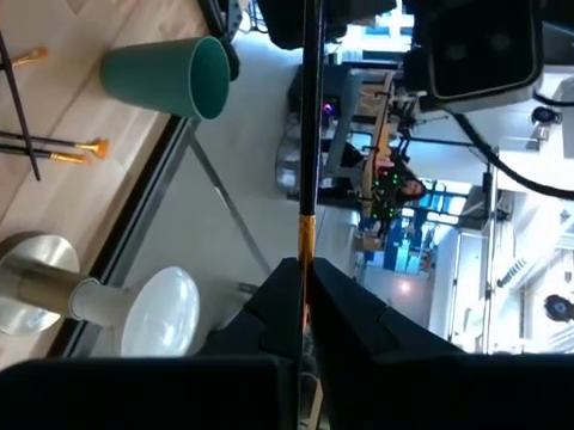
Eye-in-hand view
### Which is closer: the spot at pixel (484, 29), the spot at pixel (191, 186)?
the spot at pixel (484, 29)

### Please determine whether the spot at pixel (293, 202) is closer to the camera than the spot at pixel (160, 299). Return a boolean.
false

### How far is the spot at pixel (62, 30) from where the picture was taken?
approx. 36.4 cm

